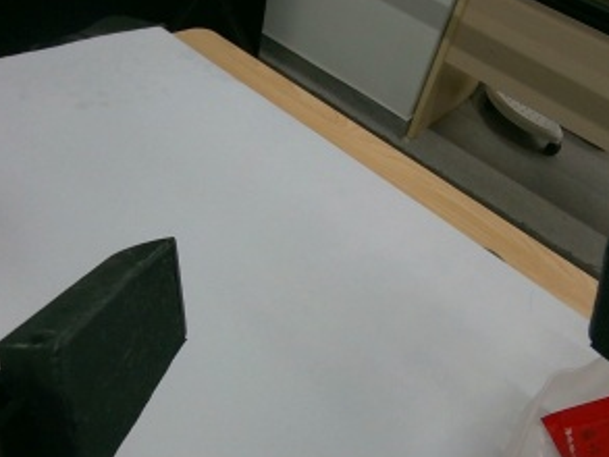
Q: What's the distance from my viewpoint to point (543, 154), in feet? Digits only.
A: 6
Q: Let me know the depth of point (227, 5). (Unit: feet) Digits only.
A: 5
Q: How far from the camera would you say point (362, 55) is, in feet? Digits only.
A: 5
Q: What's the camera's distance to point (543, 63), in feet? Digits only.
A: 4
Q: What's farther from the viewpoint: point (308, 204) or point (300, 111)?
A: point (300, 111)
